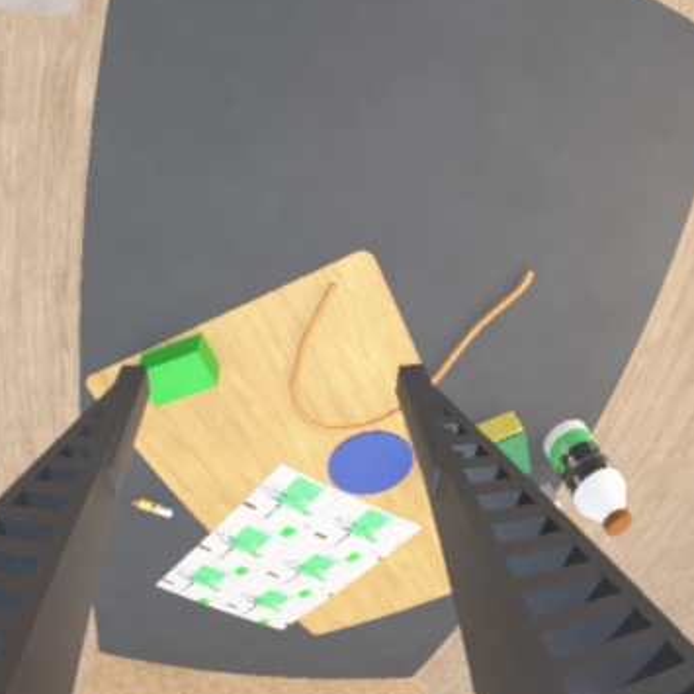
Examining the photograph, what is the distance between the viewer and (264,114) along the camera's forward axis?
371mm

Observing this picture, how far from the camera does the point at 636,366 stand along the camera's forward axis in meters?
1.40

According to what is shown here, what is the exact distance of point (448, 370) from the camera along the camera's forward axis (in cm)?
51.6

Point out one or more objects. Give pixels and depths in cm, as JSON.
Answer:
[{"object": "block", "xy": [180, 370], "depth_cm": 43.7}, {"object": "battery", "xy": [153, 507], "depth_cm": 55.8}, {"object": "coaster", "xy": [370, 462], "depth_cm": 55.9}, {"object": "bottle", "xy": [589, 476], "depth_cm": 50.9}]

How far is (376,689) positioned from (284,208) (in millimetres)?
891

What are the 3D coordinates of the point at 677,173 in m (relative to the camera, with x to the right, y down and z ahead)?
(0.339, -0.158, 0.443)

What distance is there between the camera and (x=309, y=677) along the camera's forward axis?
33.37 inches

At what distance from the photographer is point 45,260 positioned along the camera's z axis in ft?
3.35

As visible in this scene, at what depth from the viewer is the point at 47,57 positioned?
0.80m

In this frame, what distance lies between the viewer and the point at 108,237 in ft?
1.32

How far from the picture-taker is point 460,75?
37.4cm

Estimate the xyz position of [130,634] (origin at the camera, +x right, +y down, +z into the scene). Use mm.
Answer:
(-329, 482, 727)
